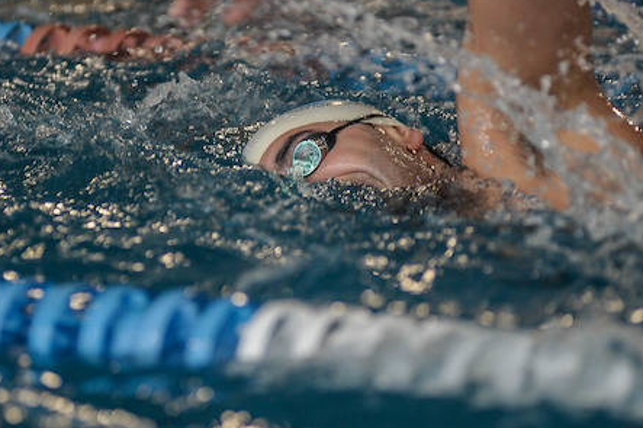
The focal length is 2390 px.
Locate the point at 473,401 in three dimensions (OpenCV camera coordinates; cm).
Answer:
(21, 26, 335)

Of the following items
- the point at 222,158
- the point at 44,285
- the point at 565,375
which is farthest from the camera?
the point at 222,158

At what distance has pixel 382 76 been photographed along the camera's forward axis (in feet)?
18.9

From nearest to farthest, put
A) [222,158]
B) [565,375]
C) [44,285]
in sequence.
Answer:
[565,375] < [44,285] < [222,158]

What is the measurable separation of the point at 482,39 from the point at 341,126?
0.53 m

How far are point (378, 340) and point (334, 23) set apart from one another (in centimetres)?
236

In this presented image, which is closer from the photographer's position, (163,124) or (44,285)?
(44,285)

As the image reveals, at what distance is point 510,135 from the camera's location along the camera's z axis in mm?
4158

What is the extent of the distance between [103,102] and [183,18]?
1.32 m

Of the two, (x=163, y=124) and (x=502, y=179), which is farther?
(x=163, y=124)

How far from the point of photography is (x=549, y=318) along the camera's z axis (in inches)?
141

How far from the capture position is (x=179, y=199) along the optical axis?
15.0 feet

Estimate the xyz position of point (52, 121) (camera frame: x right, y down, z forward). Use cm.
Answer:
(-59, -20, 523)

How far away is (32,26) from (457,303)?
2.65 m

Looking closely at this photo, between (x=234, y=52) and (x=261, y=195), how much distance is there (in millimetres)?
1037

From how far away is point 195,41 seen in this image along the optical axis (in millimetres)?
5299

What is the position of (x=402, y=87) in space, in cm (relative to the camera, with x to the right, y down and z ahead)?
(19, -30, 569)

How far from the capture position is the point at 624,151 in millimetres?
3980

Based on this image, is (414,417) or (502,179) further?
(502,179)

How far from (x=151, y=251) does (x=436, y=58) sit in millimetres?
1338

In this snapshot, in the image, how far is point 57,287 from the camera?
12.4ft

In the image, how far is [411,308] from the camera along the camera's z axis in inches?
149

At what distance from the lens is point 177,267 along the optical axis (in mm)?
4114
